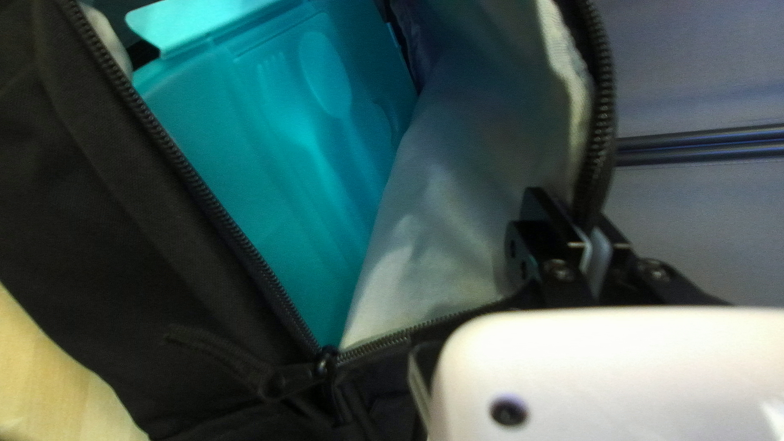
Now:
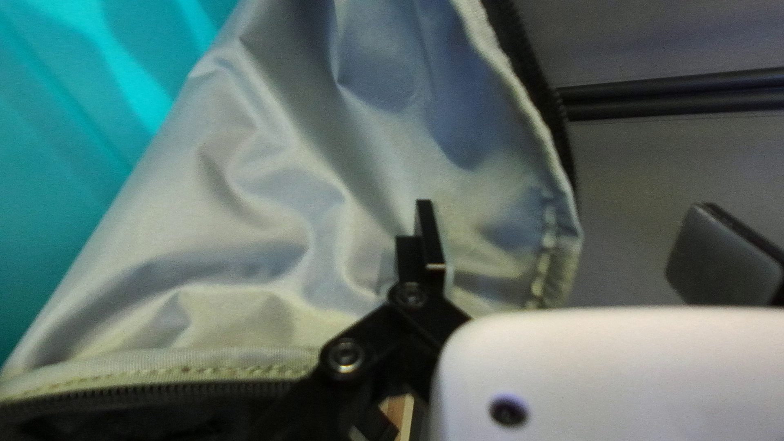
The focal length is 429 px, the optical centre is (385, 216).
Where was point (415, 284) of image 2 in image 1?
on the gripper
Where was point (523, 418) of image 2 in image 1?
on the gripper
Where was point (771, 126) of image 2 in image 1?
[682, 172]
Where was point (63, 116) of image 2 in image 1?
[297, 200]
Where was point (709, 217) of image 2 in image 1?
moved
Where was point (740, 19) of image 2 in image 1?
[652, 95]
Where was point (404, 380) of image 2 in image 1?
on the gripper
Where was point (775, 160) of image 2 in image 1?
[687, 197]
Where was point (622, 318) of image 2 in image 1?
on the gripper
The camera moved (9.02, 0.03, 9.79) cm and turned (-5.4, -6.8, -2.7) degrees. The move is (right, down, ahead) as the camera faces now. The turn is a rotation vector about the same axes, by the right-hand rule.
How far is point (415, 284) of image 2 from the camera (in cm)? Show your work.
Match in image 1: it moves with the camera, so can't triangulate
Estimated depth ≈ 10.8 cm
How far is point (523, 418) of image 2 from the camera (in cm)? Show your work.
Match in image 1: it moves with the camera, so can't triangulate
Estimated depth ≈ 6.4 cm
